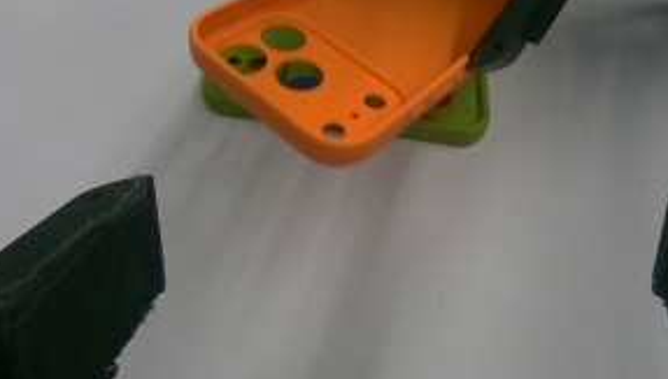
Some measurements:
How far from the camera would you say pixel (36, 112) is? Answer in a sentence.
Its depth is about 10.1 in.
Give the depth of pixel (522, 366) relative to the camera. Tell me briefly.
Around 8.0 in.
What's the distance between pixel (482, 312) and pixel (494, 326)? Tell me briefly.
Just about 0.3 in.
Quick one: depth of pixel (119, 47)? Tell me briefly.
About 11.2 in.
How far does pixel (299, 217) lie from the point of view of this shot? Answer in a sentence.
It's roughly 9.2 in from the lens.
